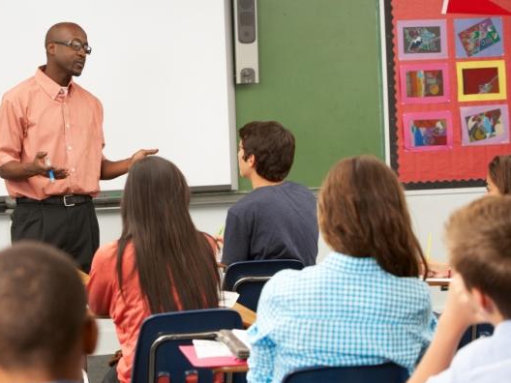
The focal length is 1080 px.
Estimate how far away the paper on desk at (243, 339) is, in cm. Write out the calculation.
Edge pixels: (232, 329), (251, 348)
Actual size ≈ 7.1 cm
Size in the image = √((251 − 232)² + (348 − 329)²) = 27 px
Distance = focal length × actual size / size in the image = 1080 × 7.1 / 27 = 284.0 cm
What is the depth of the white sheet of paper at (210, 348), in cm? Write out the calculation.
Edge pixels: (192, 341), (233, 356)
Actual size ≈ 12.2 cm
Size in the image = √((233 − 192)² + (356 − 341)²) = 44 px
Distance = focal length × actual size / size in the image = 1080 × 12.2 / 44 = 299.5 cm
